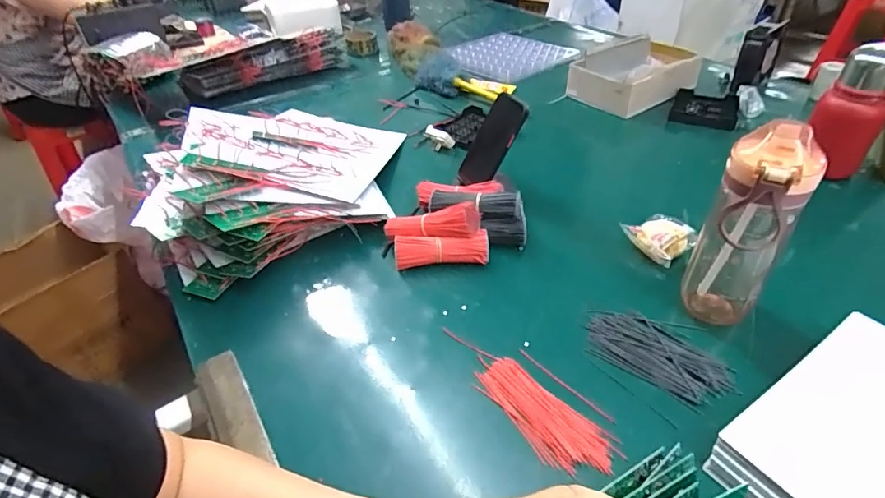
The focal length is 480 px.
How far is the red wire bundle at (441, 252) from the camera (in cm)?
61.9
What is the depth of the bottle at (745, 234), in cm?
47.3
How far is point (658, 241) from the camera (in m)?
0.608
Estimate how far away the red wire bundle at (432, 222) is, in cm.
62.1
